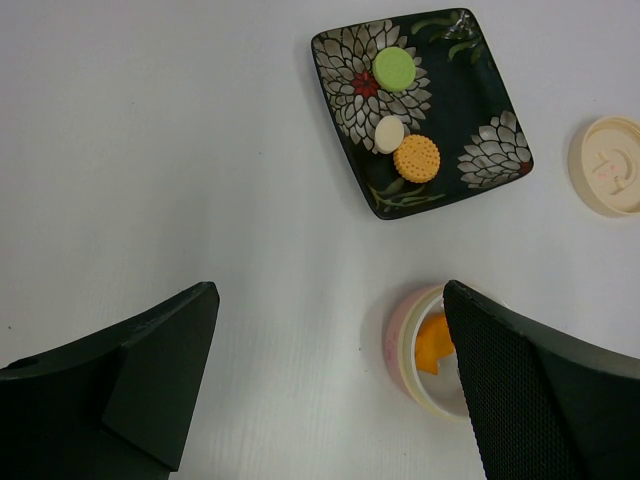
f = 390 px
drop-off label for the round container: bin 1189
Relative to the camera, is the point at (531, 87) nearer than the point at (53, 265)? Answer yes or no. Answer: No.
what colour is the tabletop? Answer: white or pale grey
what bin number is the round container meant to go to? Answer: it should go to bin 1189.
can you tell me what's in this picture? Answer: a dark floral plate holding three small toy-like food pieces sits on a white surface, with a round pink container holding something orange, a cream lid-like disc, and two dark gripper fingers in view.
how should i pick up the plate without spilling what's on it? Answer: grip it gently by the rim and keep it level so the loose pieces don't slide off.
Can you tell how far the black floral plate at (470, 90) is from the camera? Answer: 0.409 m.
